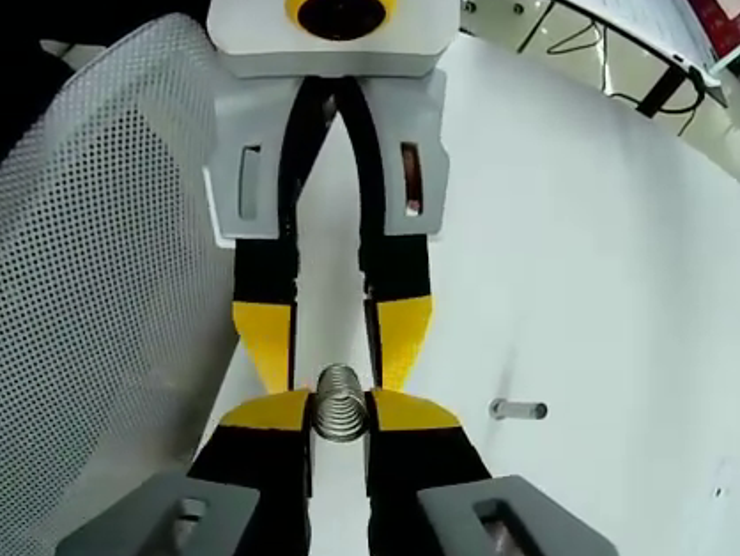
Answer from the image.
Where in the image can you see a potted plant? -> Potted plant not found
Calculate the distance from the spot at <404, 362> to the spot at <254, 54>. I need it in centimetres. -> 11.7 centimeters
Camera distance of the spring in centimetres? -> 11.3 centimeters
